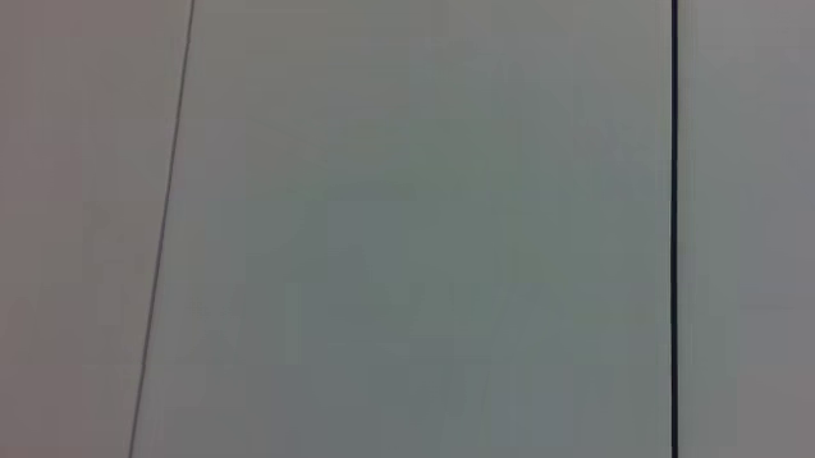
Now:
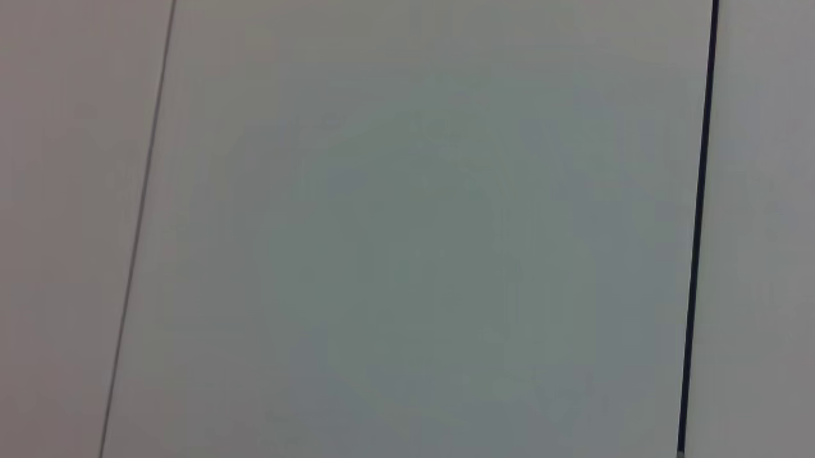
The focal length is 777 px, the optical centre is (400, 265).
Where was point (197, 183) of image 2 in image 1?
[204, 285]
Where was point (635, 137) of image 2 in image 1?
[610, 230]
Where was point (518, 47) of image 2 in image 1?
[499, 152]
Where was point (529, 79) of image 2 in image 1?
[510, 180]
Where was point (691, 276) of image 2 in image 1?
[671, 356]
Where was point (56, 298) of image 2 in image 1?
[70, 401]
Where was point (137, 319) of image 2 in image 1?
[149, 418]
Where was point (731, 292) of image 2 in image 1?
[709, 370]
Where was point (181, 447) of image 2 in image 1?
out of view
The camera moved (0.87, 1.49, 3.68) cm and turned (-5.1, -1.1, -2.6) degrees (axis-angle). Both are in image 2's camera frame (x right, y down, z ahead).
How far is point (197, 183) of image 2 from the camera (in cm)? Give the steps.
Match in image 1: (204, 285)
Lens distortion: small
With the camera's turn undone = (204, 285) rotated by (5.1, 1.1, 2.6) degrees = (220, 207)
Parallax in y = 207 − 183 = 24 px
Pixels from centre = 207 − 265 = -58 px
Depth = (focal length × move down − pixels from centre × move ahead) ÷ parallax = (777 × 1.49 − (-58) × 3.68) ÷ 24 = (1157.73 − (-213.44)) ÷ 24 = 1371.17 ÷ 24 = 57.1 cm
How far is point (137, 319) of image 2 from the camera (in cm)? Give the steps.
Match in image 1: (149, 418)
Lens distortion: small
With the camera's turn undone = (149, 418) rotated by (5.1, 1.1, 2.6) degrees = (163, 336)
Parallax in x = 163 − 137 = 26 px
Pixels from centre = 163 − 400 = -237 px
Depth = (focal length × move right − pixels from centre × move ahead) ÷ parallax = (777 × 0.87 − (-237) × 3.68) ÷ 26 = (675.99 − (-872.16)) ÷ 26 = 1548.15 ÷ 26 = 59.5 cm
